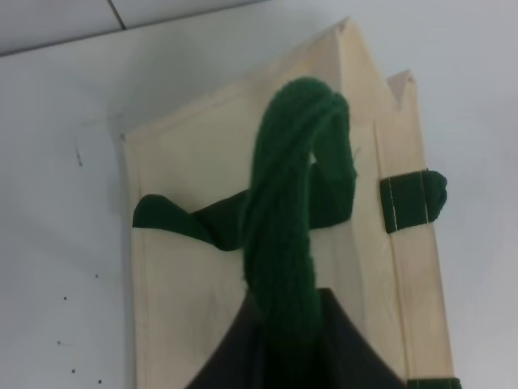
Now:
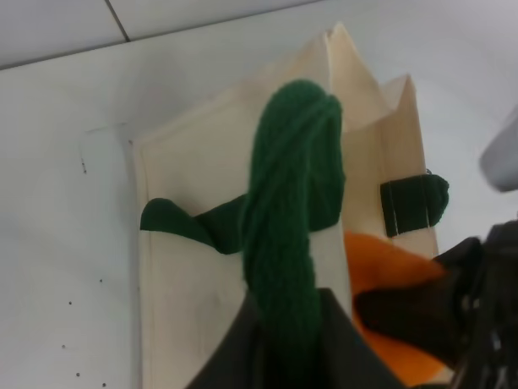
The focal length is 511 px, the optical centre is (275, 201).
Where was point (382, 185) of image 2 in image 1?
[381, 181]
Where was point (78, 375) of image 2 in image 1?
[73, 371]
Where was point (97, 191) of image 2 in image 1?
[92, 185]
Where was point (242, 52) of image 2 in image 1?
[241, 42]
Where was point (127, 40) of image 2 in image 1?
[123, 27]
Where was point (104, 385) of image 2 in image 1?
[99, 381]
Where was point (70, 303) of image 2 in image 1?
[65, 298]
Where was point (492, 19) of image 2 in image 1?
[500, 11]
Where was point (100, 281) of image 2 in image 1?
[96, 276]
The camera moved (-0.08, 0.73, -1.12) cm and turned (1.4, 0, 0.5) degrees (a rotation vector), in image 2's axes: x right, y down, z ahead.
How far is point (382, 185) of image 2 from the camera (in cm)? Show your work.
Same point in image 1: (381, 181)
Lens distortion: small
Without the rotation = (381, 181) rotated by (-1.4, 0, -0.5) degrees = (381, 193)
Parallax in y = 193 - 185 = 8 px, too small to triangulate
Depth by eye ≈ 44.2 cm
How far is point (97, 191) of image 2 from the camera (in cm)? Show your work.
Same point in image 1: (92, 185)
Lens distortion: small
Without the rotation = (92, 185) rotated by (-1.4, 0, -0.5) degrees = (92, 199)
Parallax in y = 199 - 191 = 8 px, too small to triangulate
Depth by eye ≈ 46.5 cm
